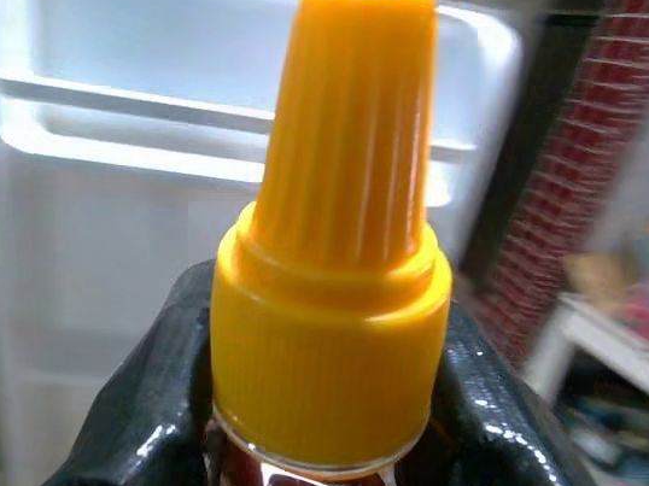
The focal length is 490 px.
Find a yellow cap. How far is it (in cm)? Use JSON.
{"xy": [331, 292], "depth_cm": 5.6}
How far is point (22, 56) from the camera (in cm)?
33.4
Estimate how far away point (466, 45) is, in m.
0.375
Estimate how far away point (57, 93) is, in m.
0.335
